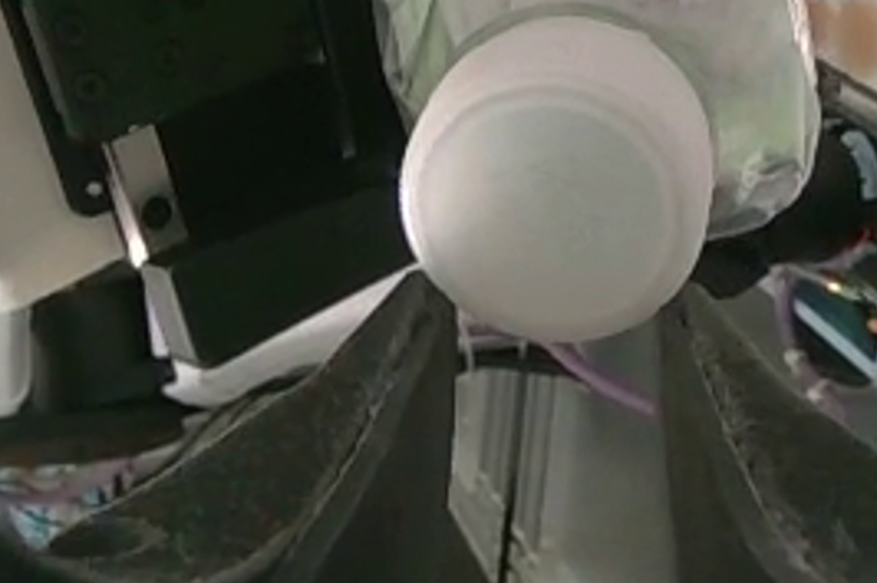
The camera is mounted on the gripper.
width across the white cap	3.1 centimeters
